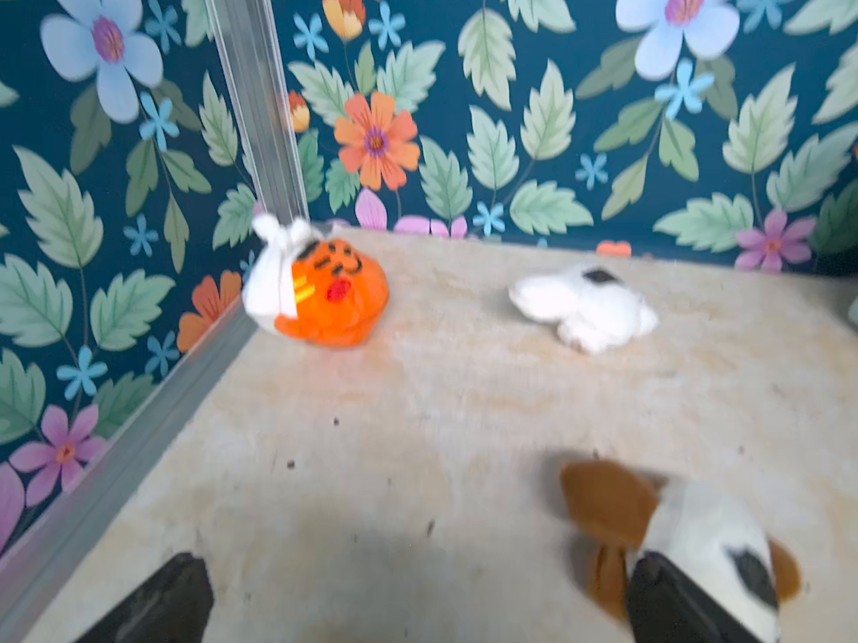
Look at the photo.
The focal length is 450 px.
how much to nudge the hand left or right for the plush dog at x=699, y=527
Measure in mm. About 111 mm to the right, I think.
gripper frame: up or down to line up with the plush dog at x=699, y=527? Move the gripper down.
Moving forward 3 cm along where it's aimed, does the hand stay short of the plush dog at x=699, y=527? yes
